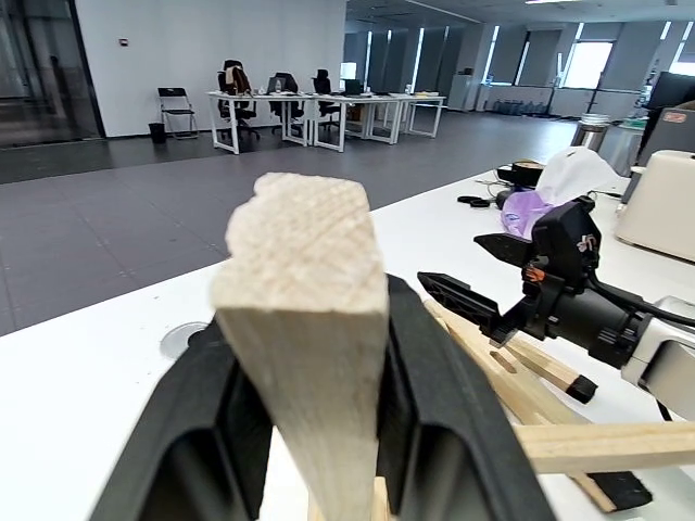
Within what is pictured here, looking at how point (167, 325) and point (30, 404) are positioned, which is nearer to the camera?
point (30, 404)

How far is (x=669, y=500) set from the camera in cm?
22.9

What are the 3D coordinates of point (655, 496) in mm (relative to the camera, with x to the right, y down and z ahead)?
(226, 163, 231)

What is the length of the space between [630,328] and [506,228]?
19.57 inches

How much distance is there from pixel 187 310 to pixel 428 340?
38.7 cm

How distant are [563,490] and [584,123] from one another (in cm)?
95.1

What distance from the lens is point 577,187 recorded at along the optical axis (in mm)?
597

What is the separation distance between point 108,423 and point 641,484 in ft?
1.330

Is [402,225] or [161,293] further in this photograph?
[402,225]

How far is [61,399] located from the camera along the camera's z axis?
279 millimetres

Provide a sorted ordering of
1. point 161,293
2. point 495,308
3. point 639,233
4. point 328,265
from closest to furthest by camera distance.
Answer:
1. point 328,265
2. point 495,308
3. point 161,293
4. point 639,233

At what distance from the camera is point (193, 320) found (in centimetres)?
37.6

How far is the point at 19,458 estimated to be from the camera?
0.235 meters

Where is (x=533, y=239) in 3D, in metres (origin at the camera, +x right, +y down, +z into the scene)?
(0.147, -0.024, 0.252)

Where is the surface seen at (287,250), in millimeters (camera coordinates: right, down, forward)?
(-10, -4, 61)

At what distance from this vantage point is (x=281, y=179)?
0.081 m

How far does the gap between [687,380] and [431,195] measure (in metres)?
0.713

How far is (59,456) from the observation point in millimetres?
240

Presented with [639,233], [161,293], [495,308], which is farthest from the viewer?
[639,233]

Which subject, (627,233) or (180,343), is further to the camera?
(627,233)

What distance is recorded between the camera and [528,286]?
0.883ft

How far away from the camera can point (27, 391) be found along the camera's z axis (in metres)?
0.284

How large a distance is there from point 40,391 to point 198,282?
19.7 centimetres
